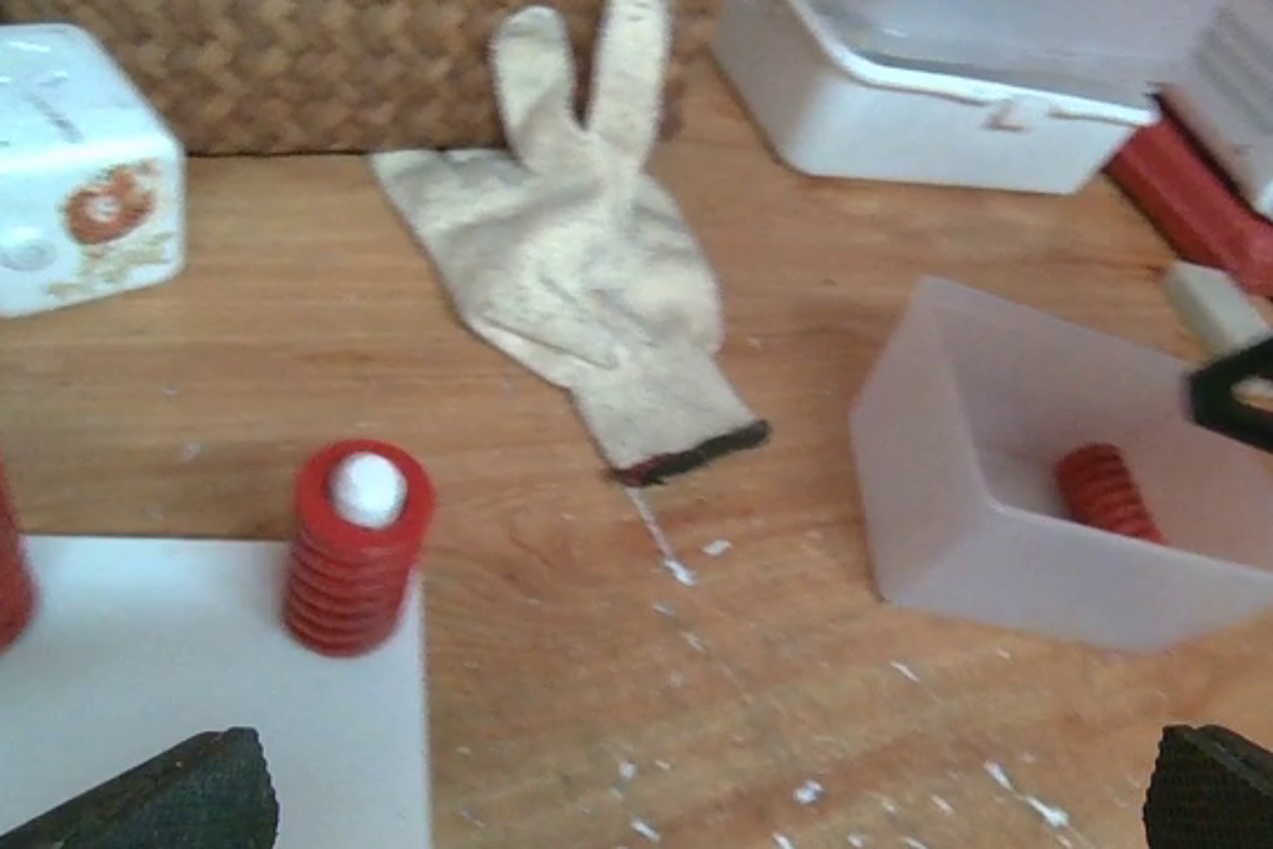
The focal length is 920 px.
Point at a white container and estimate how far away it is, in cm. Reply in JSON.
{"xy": [984, 386], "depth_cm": 37.4}
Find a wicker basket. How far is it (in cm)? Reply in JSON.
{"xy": [274, 41], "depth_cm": 30.4}
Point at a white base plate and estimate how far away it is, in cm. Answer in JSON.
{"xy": [158, 645], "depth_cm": 21.3}
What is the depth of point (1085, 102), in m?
0.526
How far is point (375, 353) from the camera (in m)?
0.309
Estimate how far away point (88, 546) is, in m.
0.220
